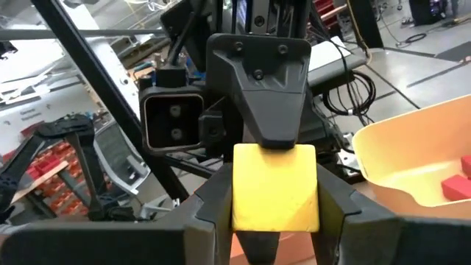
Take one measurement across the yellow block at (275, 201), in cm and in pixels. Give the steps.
Physical span ≈ 2.8 cm
Edges: (275, 153), (275, 231)
Apparent span = 231 − 153 = 78 px
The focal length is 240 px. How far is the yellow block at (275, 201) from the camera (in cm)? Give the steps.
Depth = focal length × physical span ÷ apparent span = 240 × 2.8 ÷ 78 = 8.6 cm
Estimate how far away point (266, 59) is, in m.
0.14
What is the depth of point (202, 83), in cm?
18.4
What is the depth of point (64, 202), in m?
2.53
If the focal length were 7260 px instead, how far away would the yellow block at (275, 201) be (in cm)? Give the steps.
Depth = focal length × physical span ÷ apparent span = 7260 × 2.8 ÷ 78 = 260.6 cm
